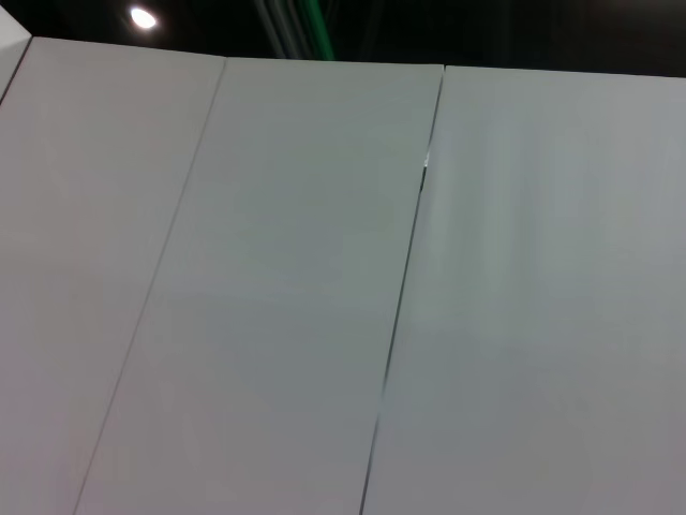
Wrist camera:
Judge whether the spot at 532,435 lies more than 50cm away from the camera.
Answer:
yes
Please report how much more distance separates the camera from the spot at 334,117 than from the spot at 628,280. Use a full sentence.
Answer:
The depth of the spot at 334,117 minus the depth of the spot at 628,280 comes out to 19.2cm.
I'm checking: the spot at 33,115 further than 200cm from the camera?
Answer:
no
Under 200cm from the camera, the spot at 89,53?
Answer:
yes
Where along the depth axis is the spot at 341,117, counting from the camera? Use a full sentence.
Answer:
The distance from the camera to the spot at 341,117 comes out to 103.1cm.
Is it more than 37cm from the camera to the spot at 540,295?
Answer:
yes
